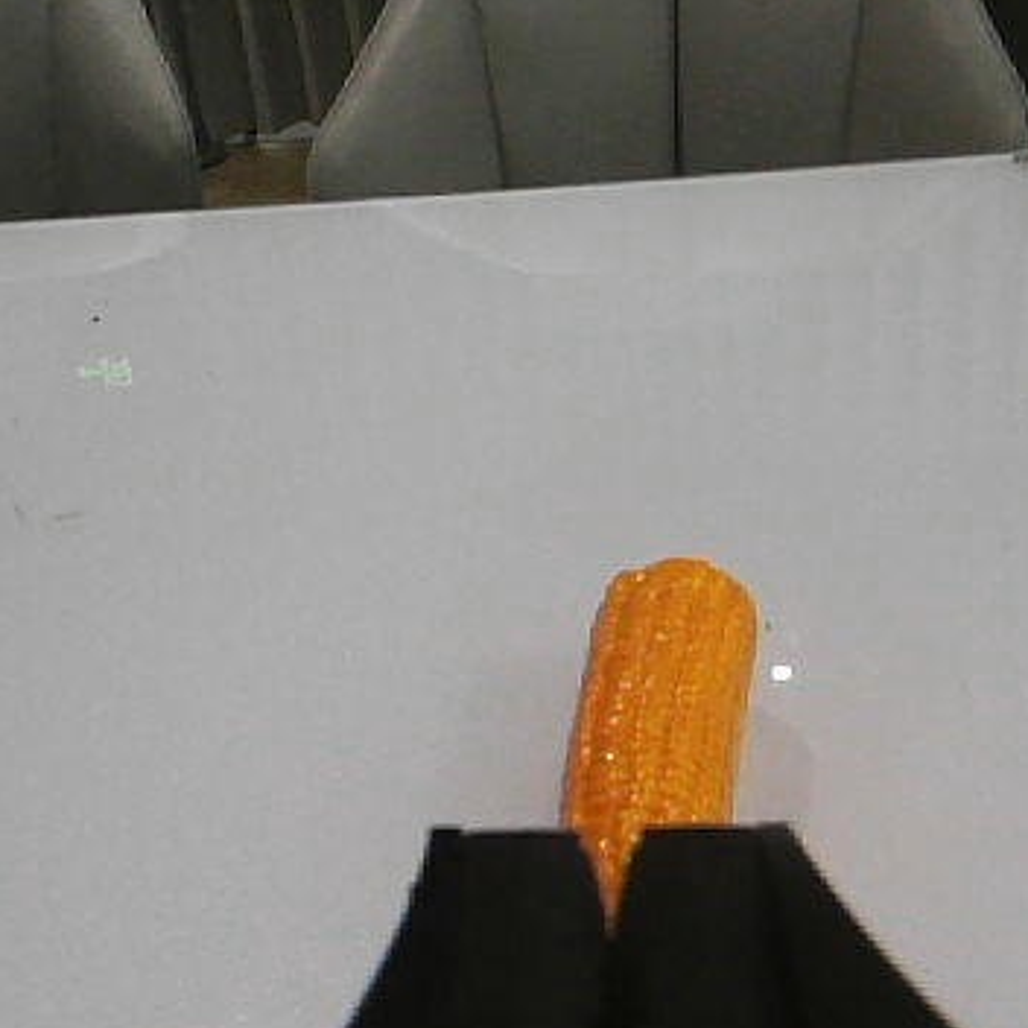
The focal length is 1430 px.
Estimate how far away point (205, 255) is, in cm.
82.3
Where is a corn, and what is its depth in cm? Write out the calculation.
Location: (652, 754)
Opposite edges: (576, 727), (738, 749)
Size in pixels = √((738 - 576)² + (749 - 727)²) = 163 px
Real size ≈ 4.0 cm
Depth = focal length × real size / size in pixels = 1430 × 4.0 / 163 = 35.1 cm
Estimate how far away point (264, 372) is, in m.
0.666
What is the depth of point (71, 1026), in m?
0.333
